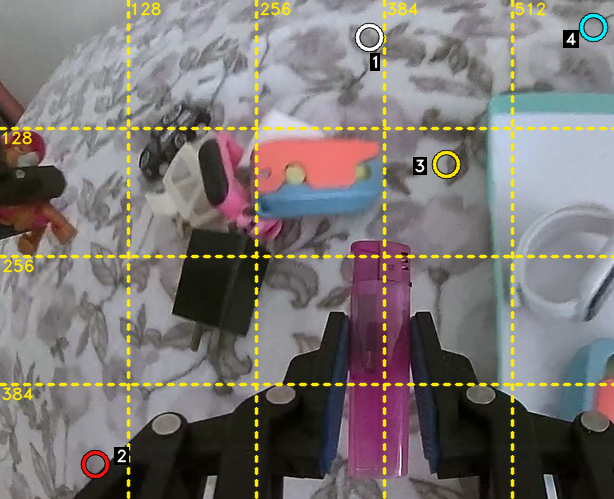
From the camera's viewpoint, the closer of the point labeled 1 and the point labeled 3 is the point labeled 3.
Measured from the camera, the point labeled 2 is 20.7 cm away.
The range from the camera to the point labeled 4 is 19.6 cm.
